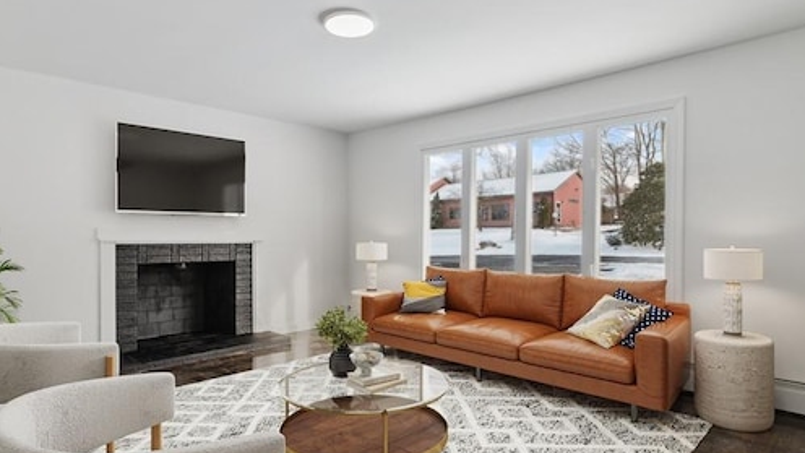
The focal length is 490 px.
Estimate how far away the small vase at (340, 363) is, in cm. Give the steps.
Edges: (342, 344), (342, 378)
Actual span ≈ 19.5 cm
Span in pixels = 378 - 344 = 34 px
Distance = focal length × actual span / span in pixels = 490 × 19.5 / 34 = 281.0 cm
